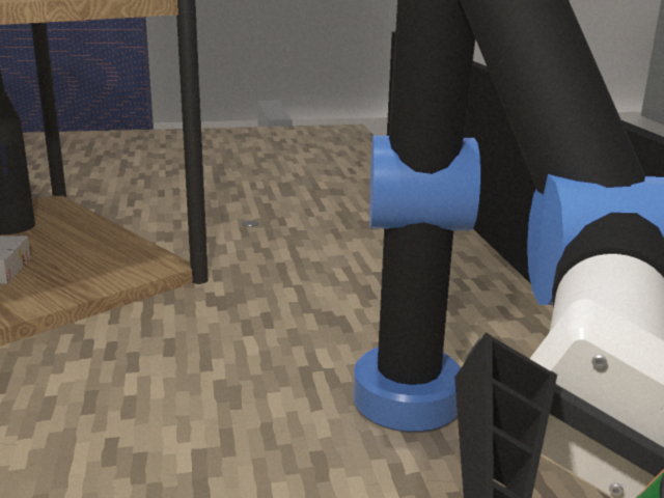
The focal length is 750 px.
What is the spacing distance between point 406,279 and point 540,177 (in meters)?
0.192

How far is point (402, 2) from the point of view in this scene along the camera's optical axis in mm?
496

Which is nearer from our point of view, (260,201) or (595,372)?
(595,372)

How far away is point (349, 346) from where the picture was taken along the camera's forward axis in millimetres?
746

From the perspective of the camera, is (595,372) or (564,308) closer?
(595,372)

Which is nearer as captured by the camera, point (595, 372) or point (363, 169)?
point (595, 372)

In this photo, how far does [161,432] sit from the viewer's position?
24.01 inches

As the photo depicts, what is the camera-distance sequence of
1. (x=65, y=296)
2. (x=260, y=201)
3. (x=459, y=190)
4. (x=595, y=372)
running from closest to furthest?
(x=595, y=372) → (x=459, y=190) → (x=65, y=296) → (x=260, y=201)

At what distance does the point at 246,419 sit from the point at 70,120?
4.736ft

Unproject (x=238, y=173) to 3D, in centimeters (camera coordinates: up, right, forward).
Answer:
(12.9, -16.1, 128.9)

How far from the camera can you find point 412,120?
52.8 centimetres

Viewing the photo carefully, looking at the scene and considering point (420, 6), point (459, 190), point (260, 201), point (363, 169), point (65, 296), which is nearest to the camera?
point (420, 6)

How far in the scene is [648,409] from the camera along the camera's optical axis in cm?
25.9

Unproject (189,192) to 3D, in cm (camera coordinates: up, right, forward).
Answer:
(6.3, -15.8, 83.2)

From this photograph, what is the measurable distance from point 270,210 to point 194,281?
27.2cm

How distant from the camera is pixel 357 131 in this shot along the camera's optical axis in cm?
159.9

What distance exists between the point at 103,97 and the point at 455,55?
1528mm

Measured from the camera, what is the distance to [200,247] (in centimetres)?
85.7

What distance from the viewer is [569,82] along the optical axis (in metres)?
0.399

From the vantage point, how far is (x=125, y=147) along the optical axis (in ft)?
4.702

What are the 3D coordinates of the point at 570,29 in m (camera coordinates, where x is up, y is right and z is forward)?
(0.119, 0.129, 0.409)

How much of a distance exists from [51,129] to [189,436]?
62.9 cm

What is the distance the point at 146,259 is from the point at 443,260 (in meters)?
0.433
